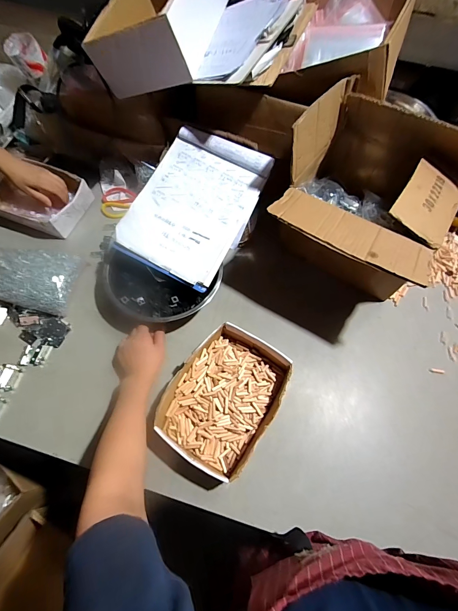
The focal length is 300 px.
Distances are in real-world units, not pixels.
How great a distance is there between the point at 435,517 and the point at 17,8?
1568 millimetres

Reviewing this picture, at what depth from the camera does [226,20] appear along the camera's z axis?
24.61 inches

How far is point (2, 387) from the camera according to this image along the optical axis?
23.51 inches

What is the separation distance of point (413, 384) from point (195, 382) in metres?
0.453

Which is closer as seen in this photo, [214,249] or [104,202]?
[214,249]

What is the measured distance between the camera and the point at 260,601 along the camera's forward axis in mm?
251

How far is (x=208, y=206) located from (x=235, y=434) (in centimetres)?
45.1

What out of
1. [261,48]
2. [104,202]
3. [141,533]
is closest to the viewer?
[141,533]

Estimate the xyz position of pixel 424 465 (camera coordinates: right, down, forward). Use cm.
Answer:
(37.5, 30.7, 56.2)

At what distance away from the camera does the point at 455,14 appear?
56.9 cm

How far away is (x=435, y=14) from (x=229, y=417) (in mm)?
872

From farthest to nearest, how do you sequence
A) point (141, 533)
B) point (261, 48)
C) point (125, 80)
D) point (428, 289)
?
point (428, 289) > point (125, 80) > point (261, 48) > point (141, 533)

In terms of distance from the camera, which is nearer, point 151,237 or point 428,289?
point 151,237

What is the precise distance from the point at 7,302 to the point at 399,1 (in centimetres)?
98.5

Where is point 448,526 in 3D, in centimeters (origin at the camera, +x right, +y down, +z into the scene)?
(38.6, 38.9, 51.4)

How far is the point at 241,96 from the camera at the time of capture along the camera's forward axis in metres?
0.621

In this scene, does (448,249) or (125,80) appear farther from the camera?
(448,249)

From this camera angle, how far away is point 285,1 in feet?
1.793

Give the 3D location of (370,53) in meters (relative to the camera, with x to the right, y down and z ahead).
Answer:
(0.245, -0.435, 0.521)

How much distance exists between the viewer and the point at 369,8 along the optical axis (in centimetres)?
59.4

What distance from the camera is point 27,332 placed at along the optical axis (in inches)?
25.46

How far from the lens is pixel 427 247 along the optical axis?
1.723 ft

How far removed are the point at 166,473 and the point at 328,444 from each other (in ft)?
1.007
